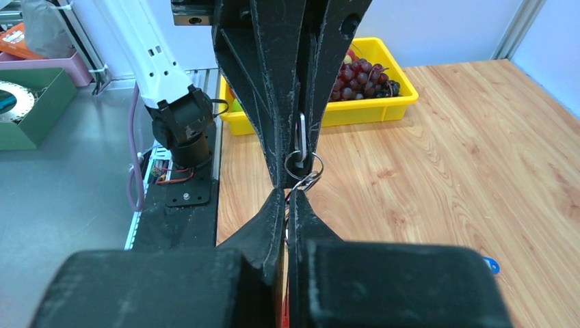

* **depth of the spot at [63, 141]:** 57.4 cm
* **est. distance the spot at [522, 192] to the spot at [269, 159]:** 50.7 cm
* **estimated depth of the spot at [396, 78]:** 60.5 cm
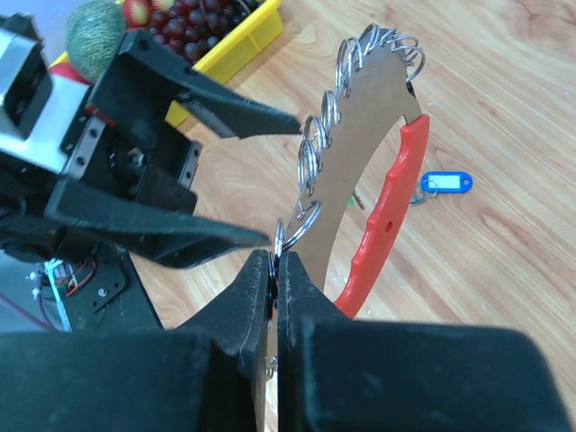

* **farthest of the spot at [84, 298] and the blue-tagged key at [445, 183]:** the spot at [84, 298]
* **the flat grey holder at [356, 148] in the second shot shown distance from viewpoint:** 16.2 cm
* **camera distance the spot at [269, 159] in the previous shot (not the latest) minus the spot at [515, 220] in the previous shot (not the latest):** -28.9 cm
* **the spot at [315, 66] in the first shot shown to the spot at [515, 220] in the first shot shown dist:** 48.0 cm
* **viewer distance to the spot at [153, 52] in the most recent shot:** 24.3 cm
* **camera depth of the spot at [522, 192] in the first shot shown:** 46.8 cm
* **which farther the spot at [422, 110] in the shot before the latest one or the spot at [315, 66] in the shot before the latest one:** the spot at [422, 110] in the shot before the latest one
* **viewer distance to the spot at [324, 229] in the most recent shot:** 15.9 cm
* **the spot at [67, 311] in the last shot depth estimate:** 52.0 cm
